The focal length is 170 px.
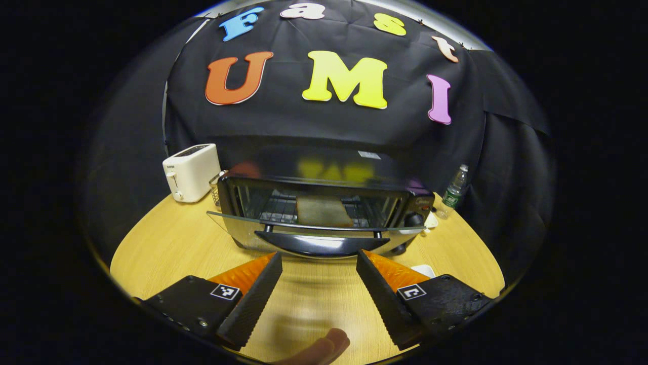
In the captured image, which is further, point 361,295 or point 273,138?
point 273,138

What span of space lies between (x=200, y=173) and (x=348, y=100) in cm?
57.8

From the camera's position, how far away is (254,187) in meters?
0.194

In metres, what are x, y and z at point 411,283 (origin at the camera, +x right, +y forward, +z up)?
(0.060, 0.077, -0.074)

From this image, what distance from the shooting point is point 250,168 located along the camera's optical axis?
218mm

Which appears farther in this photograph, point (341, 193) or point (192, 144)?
point (192, 144)

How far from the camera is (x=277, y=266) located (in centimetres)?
12.8

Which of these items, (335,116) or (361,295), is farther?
(335,116)

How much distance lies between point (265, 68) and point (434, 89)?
2.332 ft

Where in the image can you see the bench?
(166, 243)

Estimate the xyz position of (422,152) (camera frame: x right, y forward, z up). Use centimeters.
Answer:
(44.0, 59.6, 16.5)

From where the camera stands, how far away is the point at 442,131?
54.7cm

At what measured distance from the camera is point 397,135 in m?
0.565

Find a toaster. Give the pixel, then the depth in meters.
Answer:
(190,173), 0.343 meters

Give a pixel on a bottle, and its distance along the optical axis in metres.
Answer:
[454, 191], 0.359 metres

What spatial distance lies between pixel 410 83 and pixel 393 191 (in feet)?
2.074

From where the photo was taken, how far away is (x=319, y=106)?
1.707ft

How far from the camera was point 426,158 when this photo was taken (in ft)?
2.001

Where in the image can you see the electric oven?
(324,216)

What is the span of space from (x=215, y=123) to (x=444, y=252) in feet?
2.975

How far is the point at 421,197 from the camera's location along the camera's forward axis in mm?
191
